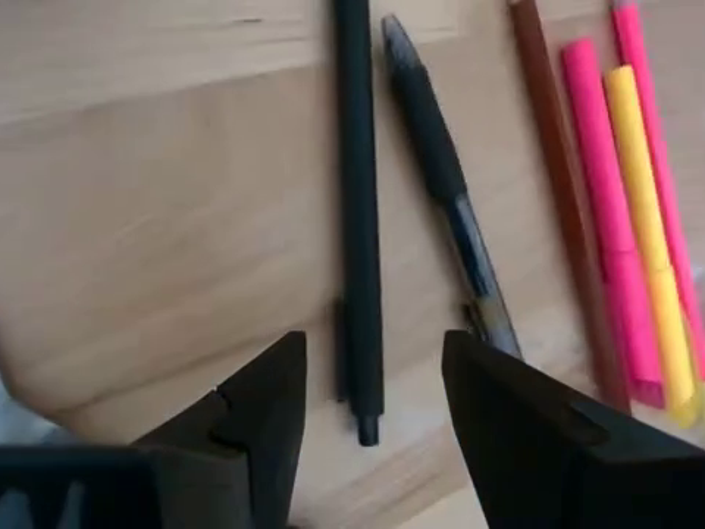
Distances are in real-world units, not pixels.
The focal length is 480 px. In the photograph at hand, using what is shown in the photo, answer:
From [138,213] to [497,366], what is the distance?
8.1 centimetres

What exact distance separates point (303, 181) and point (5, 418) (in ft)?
0.27

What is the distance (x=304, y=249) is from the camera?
12.2 centimetres

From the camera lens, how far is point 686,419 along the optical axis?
178 mm

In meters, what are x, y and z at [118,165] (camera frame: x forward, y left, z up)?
(0.102, 0.051, 0.022)

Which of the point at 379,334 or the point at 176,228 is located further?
the point at 379,334

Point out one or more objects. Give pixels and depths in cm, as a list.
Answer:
- brown pencil (566, 191): 15.5 cm

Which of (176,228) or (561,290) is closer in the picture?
(176,228)

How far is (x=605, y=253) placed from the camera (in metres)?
0.16

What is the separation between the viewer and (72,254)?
0.326 ft

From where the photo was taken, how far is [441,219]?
13.9 centimetres

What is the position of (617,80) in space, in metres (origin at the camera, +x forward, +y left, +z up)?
(0.160, -0.086, 0.060)

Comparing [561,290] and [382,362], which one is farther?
[561,290]

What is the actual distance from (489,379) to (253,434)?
0.04 m

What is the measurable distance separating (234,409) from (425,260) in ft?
0.27

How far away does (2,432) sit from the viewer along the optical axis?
9.2cm

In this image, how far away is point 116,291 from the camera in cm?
10.3

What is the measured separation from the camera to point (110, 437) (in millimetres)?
104
